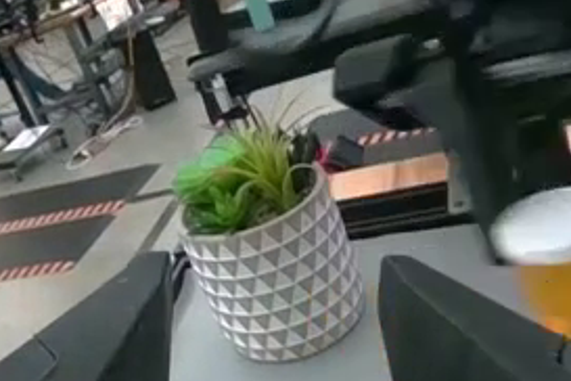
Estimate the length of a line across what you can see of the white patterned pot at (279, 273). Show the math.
Actual span ≈ 12.0 cm
Edges: (214, 310), (349, 242)
Apparent span = √((349 − 214)² + (310 − 242)²) = 151 px
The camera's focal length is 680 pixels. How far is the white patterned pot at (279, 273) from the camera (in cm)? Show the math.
Depth = focal length × actual span / apparent span = 680 × 12.0 / 151 = 54.0 cm
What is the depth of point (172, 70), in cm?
432.7
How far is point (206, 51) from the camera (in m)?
0.980
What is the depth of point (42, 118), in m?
4.244
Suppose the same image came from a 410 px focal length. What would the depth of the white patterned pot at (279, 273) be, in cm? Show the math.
Depth = focal length × actual span / apparent span = 410 × 12.0 / 151 = 32.6 cm
